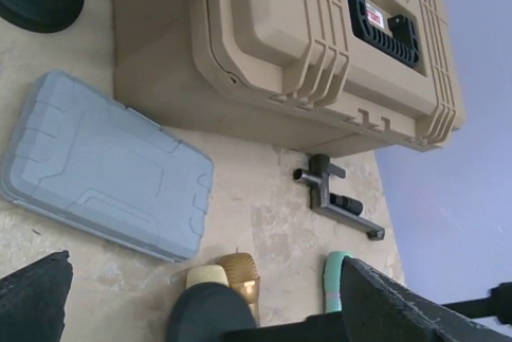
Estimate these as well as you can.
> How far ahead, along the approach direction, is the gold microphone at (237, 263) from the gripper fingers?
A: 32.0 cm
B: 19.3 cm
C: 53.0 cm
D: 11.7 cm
B: 19.3 cm
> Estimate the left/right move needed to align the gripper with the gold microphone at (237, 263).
right 1.7 cm
